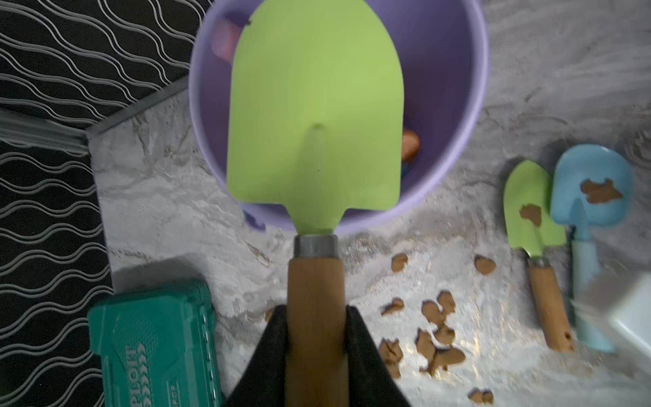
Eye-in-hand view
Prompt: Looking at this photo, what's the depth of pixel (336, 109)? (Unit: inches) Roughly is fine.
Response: 4

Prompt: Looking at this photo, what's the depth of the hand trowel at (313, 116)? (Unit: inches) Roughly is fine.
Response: 4

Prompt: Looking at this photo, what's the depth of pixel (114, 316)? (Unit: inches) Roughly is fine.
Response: 13

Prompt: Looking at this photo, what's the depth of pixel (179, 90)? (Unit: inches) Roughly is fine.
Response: 16

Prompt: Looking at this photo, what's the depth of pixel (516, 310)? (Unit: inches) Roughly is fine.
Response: 11

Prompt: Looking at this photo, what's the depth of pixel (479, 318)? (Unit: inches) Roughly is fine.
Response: 11

